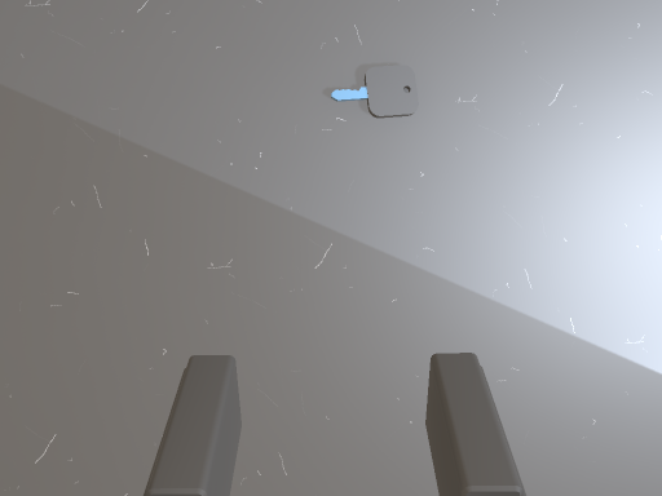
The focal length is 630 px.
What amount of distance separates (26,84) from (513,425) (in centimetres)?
30.1

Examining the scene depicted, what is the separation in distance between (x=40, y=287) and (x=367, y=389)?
0.167m

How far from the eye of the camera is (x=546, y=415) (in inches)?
13.09

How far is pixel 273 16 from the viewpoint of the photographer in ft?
1.097

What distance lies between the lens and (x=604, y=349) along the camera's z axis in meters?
0.341

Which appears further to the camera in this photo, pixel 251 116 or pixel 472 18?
pixel 472 18

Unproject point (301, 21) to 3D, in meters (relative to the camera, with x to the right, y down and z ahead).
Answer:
(-0.015, -0.121, 0.336)

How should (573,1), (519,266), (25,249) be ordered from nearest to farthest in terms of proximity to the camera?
1. (25,249)
2. (519,266)
3. (573,1)

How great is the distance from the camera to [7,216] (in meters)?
0.304

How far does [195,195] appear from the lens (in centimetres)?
31.8

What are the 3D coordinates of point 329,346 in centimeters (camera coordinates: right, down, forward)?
(-0.1, 5.0, 32.0)

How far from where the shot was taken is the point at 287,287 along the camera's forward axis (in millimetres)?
320

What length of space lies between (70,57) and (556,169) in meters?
0.262

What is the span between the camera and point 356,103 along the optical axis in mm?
336

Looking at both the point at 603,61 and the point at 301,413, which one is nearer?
the point at 301,413

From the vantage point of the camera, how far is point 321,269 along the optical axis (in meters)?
0.324

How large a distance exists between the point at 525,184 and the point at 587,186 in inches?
1.43
